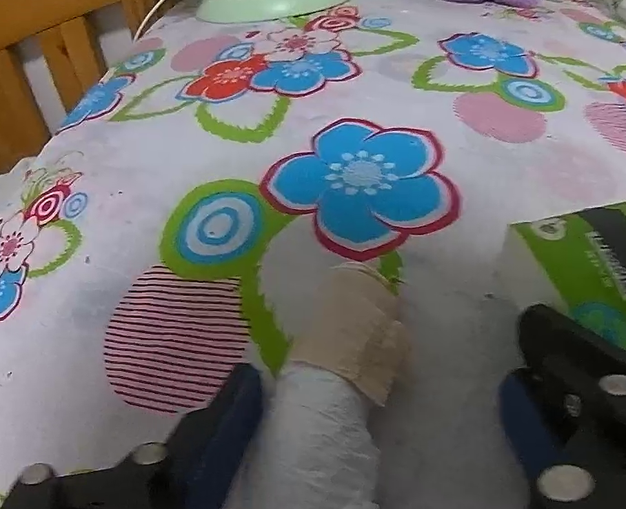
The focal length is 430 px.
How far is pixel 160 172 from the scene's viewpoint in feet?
0.679

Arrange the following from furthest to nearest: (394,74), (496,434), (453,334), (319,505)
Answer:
(394,74), (453,334), (496,434), (319,505)

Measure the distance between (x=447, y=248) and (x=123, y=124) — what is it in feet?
0.712

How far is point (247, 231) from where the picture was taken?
0.564ft

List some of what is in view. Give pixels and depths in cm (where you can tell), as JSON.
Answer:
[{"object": "beige band", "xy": [349, 335]}, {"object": "floral tablecloth", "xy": [374, 110], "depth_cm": 22.5}]

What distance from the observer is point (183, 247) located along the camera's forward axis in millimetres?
170

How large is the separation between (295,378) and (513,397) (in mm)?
56

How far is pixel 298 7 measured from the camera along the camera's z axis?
0.359 meters

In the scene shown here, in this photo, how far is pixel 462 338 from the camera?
0.129 metres

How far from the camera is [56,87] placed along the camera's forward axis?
55.2cm

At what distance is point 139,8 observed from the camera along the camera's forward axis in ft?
1.528

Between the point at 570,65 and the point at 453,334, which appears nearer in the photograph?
the point at 453,334

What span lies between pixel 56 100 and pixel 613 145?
744 millimetres

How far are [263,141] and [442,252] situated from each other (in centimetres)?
11.2

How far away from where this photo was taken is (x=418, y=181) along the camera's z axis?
7.15 inches

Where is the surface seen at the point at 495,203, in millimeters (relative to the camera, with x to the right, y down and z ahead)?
(77, -22, 168)

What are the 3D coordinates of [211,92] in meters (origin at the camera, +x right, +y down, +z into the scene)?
(-0.070, -0.106, 0.262)

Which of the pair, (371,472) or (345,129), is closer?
(371,472)
